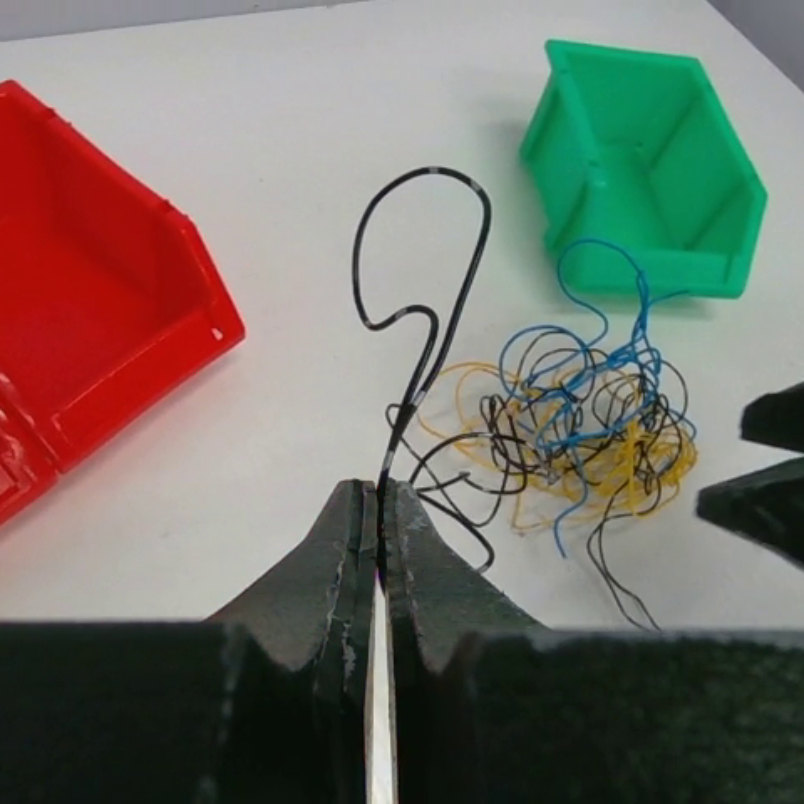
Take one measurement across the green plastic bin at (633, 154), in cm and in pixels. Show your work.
Physical size ≈ 16.7 cm
Opposite edges: (522, 155), (762, 187)
Apparent size = √((762 - 522)² + (187 - 155)²) = 242 px
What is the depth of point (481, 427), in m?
0.42
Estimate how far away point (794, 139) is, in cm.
63.8
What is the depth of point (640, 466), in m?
0.43
